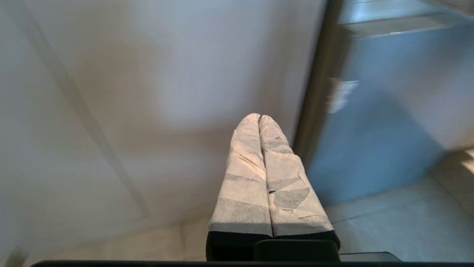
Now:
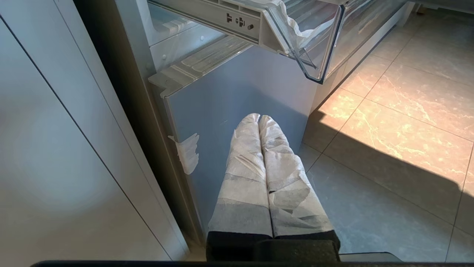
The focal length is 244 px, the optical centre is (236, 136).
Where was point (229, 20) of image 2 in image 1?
out of view
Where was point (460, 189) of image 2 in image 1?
out of view
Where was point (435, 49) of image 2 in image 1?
out of view
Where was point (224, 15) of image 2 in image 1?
out of view
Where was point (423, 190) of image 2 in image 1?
out of view
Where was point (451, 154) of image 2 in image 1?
out of view
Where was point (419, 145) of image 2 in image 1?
out of view
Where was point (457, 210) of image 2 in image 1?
out of view
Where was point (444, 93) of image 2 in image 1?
out of view
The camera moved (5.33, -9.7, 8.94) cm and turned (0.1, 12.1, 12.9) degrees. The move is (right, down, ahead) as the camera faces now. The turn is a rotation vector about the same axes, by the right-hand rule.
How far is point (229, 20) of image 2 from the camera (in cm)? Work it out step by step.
In image 1: out of view, so can't triangulate
Depth ~ 28.1 cm
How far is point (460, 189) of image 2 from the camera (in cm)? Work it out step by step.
In image 1: out of view, so can't triangulate
Depth ~ 111.3 cm
